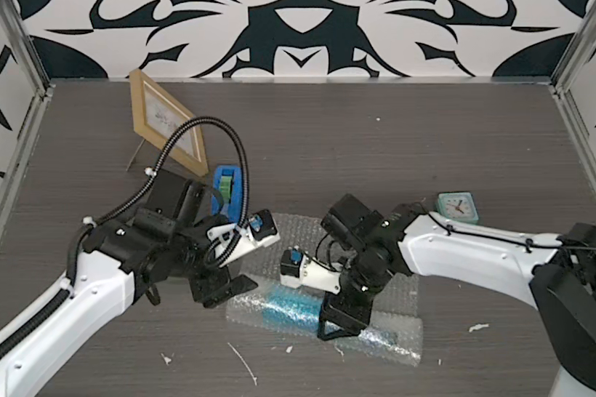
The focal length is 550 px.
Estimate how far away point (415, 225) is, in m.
0.656
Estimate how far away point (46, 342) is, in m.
0.472
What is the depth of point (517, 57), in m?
1.230
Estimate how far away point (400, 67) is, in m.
1.265
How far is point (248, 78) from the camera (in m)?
1.263
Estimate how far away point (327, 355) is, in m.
0.862
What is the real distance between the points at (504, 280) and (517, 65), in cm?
83.0
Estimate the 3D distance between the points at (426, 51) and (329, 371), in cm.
71.5
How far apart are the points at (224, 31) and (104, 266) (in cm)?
71.6
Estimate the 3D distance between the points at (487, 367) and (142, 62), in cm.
90.1
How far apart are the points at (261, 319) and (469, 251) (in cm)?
40.1
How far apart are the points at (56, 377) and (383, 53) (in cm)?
93.6
